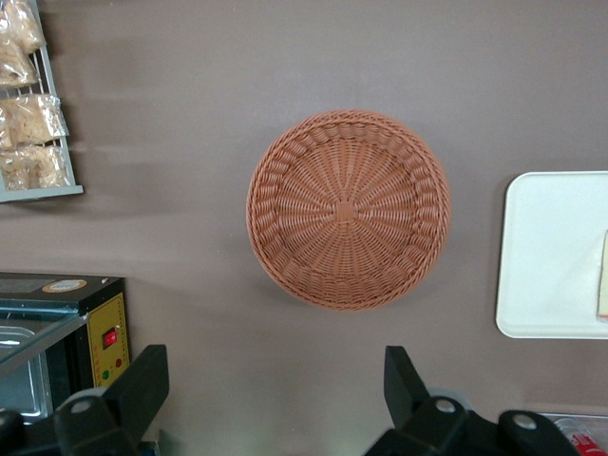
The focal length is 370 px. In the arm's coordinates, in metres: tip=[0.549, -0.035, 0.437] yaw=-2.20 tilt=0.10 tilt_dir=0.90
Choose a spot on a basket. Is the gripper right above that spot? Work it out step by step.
Basket: pixel (349, 195)
Spot straight below the gripper: (323, 222)
Gap right in the image ≈ 0.040 m
Gap up in the image ≈ 0.043 m
Image right, in the arm's axes = (cos(yaw), sin(yaw)) = (cos(-2.20), sin(-2.20)) = (-0.589, -0.808)
Image up, in the arm's axes = (-sin(yaw), cos(yaw)) = (0.808, -0.589)
Move = gap right × image right + gap up × image up = 0.040 × (-0.589, -0.808) + 0.043 × (0.808, -0.589) = (0.011, -0.058) m
New position = tip + move = (0.549, -0.035) + (0.011, -0.058) = (0.560, -0.093) m
Distance to move = √(0.011² + (-0.058)²) = 0.059 m
Lined up (within 0.02 m)? 0.059 ≥ 0.02, so no
